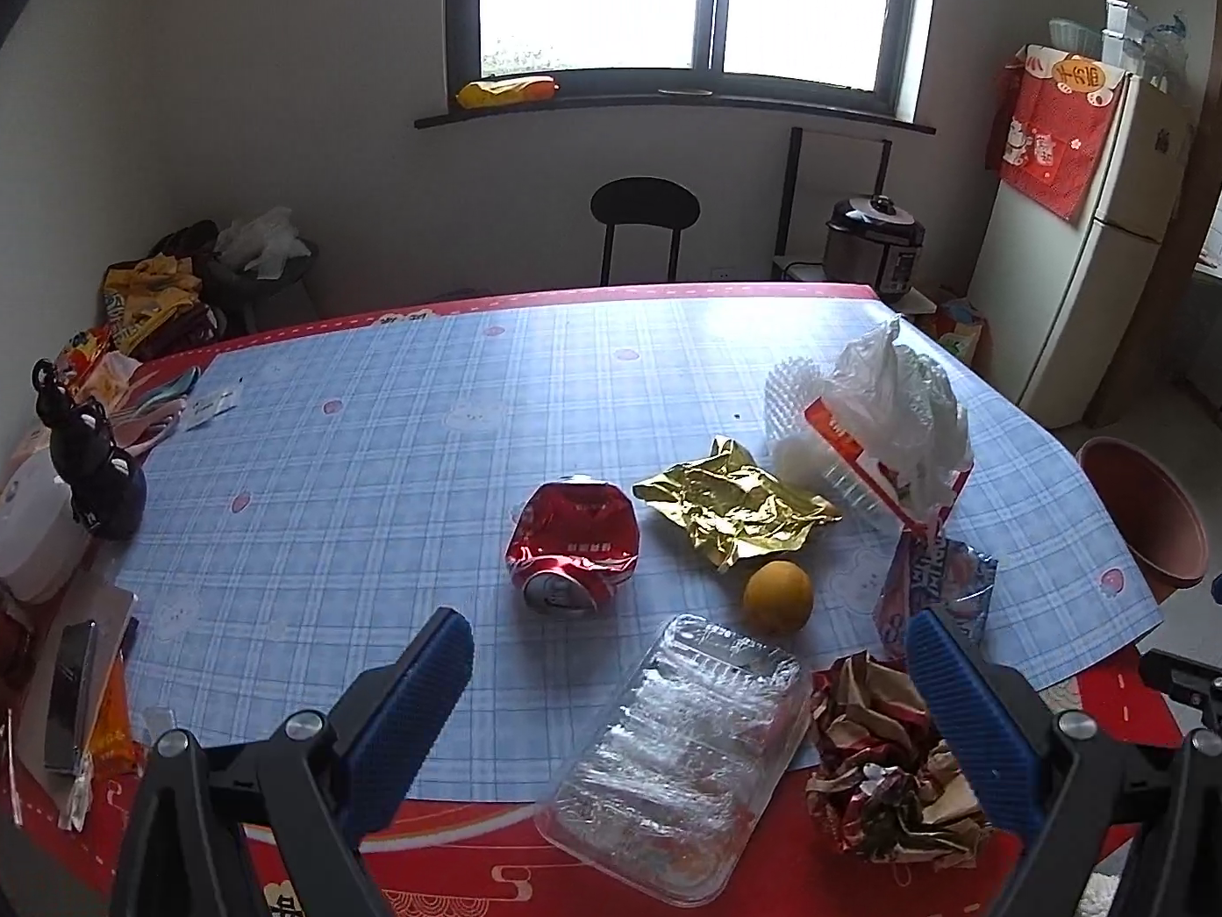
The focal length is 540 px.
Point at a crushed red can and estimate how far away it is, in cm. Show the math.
Pixel: (575, 540)
Edges: (572, 478), (572, 613)
Apparent size = 613 − 478 = 135 px
Real size ≈ 9.7 cm
Depth = focal length × real size ÷ apparent size = 540 × 9.7 ÷ 135 = 38.8 cm
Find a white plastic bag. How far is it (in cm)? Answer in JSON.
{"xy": [873, 433], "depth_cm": 35.6}
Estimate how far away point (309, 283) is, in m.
1.162
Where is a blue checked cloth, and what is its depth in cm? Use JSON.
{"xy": [371, 473], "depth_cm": 45.1}
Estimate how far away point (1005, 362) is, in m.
1.688
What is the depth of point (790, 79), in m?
1.357
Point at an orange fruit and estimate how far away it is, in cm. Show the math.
Pixel: (780, 588)
Edges: (777, 561), (777, 634)
Apparent size = 634 − 561 = 73 px
Real size ≈ 4.9 cm
Depth = focal length × real size ÷ apparent size = 540 × 4.9 ÷ 73 = 36.2 cm
